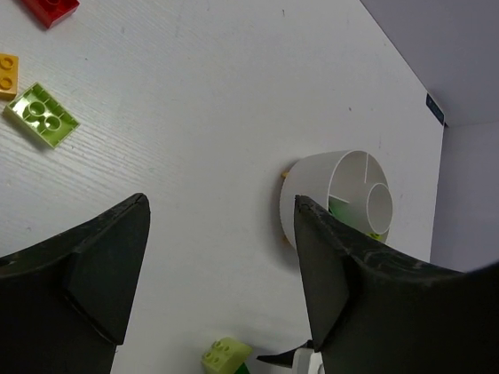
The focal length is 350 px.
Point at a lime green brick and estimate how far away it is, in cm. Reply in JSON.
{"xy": [35, 109], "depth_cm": 29.1}
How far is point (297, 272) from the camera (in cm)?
49.4
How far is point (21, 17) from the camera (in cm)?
29.8
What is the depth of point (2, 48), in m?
0.287
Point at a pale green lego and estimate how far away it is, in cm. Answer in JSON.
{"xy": [226, 355], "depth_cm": 37.9}
